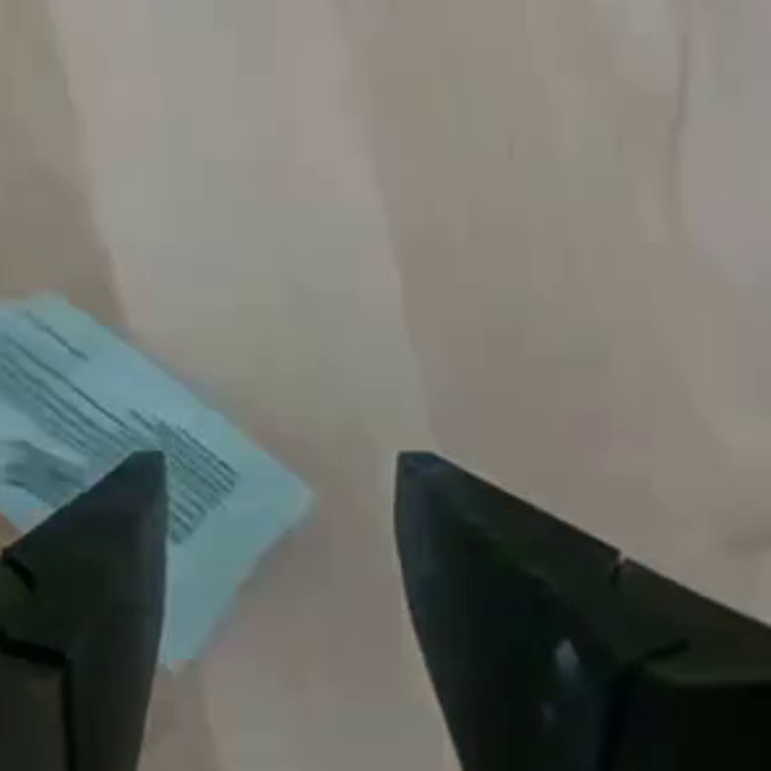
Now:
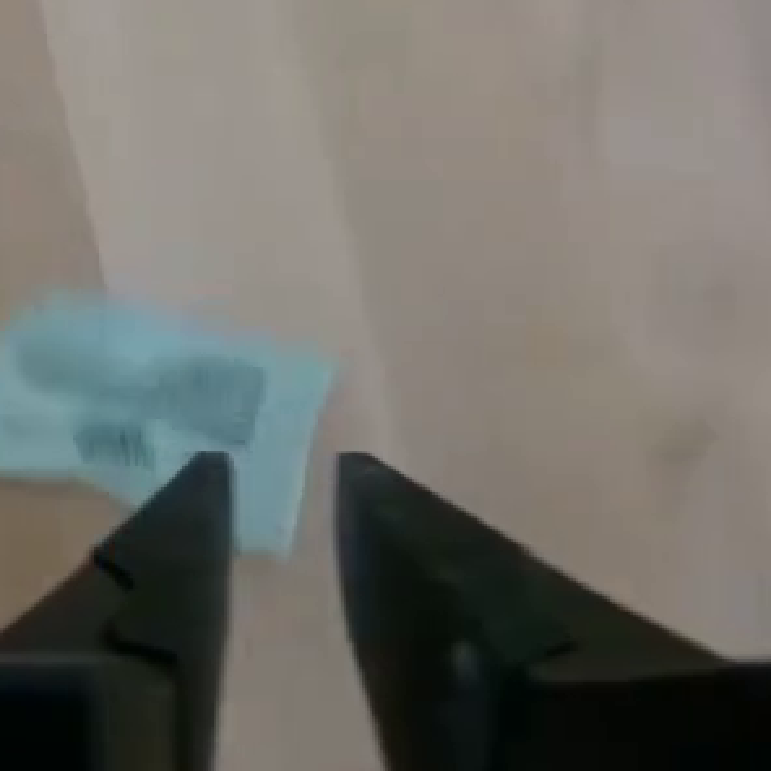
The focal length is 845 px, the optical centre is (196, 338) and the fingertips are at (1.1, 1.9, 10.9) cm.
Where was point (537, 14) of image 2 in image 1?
[617, 28]
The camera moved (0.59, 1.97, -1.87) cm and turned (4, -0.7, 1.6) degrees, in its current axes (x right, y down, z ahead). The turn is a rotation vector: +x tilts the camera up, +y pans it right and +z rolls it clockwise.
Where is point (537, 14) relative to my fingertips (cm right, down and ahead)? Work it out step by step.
Same point in image 1: (617, 28)
Lens distortion: small
With the camera's turn undone = (617, 28) rotated by (-4, 0.7, -1.6) degrees = (612, 80)
Disparity in x = 612 − 537 = 75 px
Pixels from centre = 612 − 196 = 416 px
Depth = (focal length × move right − pixels from centre × move ahead) / disparity = (845 × 0.59 − 416 × (-1.87)) / 75 = (498.55 − (-777.92)) / 75 = 1276.47 / 75 = 17.0 cm
Right of the camera = (x − centre x) × depth / focal length = (537 − 196) × 17.0 / 845 = 6.9 cm
Down from the camera = (y − centre y) × depth / focal length = (14 − 338) × 17.0 / 845 = -6.5 cm
Offset = (right, down, depth) − fingertips = (6.9, -6.5, 17.0) − (1.1, 1.9, 10.9) = (5.8, -8.4, 6.1) cm
Would the fingertips close on that exact spot? no
